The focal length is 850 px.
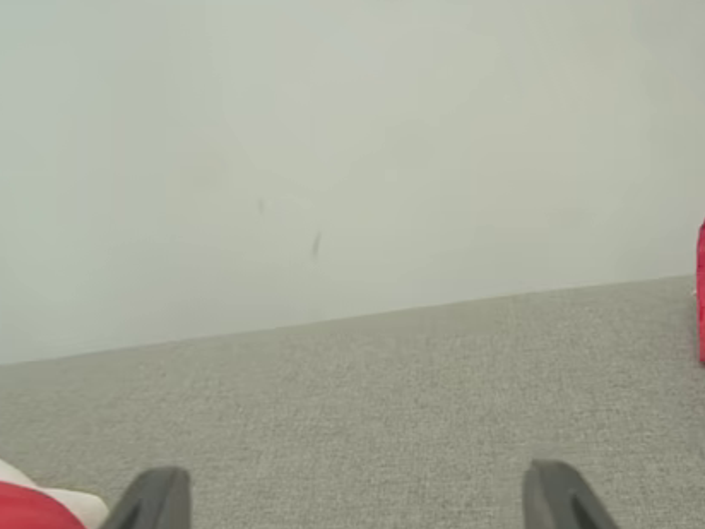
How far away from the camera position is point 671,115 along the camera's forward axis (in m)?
0.59

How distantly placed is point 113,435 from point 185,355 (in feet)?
0.31

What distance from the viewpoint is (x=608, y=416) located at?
0.31 metres

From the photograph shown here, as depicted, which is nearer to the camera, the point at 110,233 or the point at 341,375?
the point at 341,375

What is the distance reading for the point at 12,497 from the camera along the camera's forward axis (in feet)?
0.86

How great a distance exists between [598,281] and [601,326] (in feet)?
0.79

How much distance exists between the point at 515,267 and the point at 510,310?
186 mm

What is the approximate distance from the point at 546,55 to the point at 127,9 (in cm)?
28.0

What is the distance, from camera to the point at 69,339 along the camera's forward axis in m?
0.69

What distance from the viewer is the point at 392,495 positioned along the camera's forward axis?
28.8 cm

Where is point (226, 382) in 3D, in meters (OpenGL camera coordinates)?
(-0.061, -0.057, -0.411)

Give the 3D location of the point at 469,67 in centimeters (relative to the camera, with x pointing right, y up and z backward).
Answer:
(7.9, 12.7, -60.2)

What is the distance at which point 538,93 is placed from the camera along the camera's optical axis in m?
0.60

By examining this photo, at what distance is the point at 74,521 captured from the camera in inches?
10.72

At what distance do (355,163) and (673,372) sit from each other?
0.34 m

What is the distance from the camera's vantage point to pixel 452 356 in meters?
0.39

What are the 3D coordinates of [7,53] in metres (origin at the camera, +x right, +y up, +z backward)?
(-0.237, 0.140, -0.635)

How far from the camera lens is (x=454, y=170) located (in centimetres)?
62.1

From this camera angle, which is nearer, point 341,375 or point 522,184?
point 341,375

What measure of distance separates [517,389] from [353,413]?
0.07 meters
